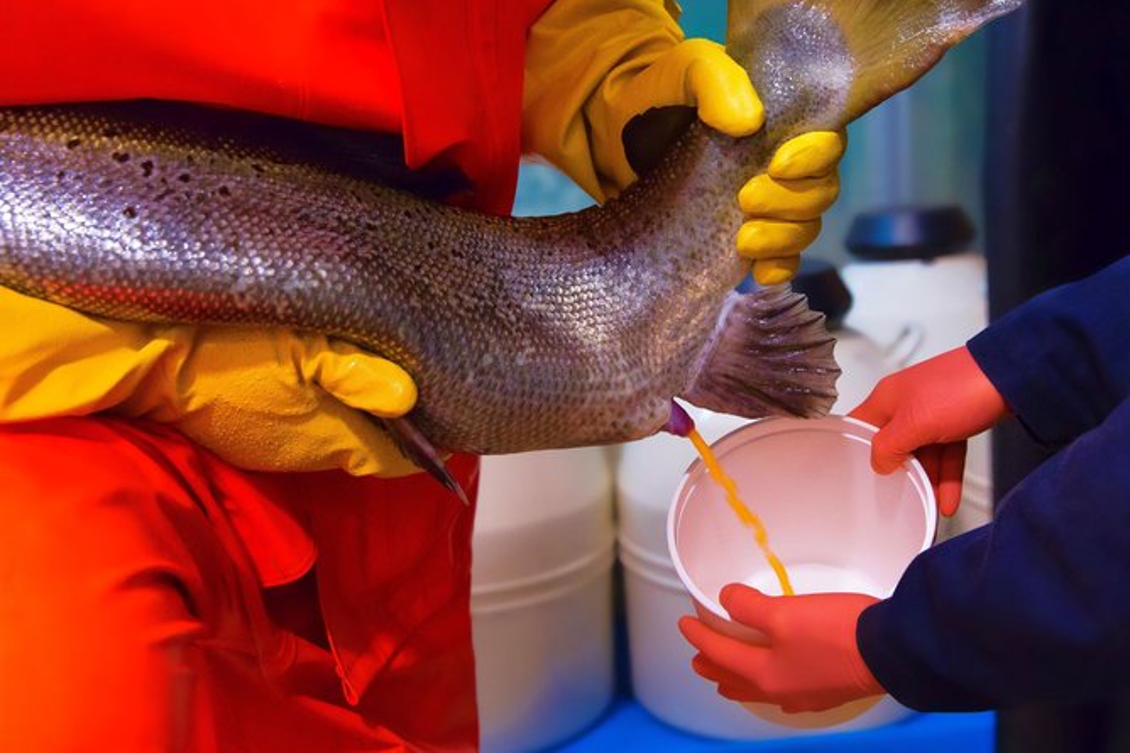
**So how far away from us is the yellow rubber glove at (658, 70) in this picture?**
1.43 metres

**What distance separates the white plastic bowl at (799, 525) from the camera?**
1.53 metres

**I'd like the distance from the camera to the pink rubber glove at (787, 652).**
1.31 metres

